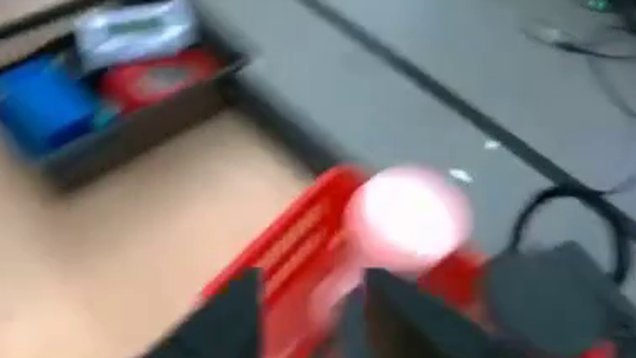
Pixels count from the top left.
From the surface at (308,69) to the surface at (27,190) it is 58.9 inches.
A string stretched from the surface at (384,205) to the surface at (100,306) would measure 6.4 inches.
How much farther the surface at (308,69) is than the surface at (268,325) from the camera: 57.8 inches.
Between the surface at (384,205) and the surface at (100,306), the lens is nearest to the surface at (384,205).
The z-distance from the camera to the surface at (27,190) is 12.3 inches.
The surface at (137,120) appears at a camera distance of 11.8 inches.
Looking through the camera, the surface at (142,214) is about 12.6 inches away.
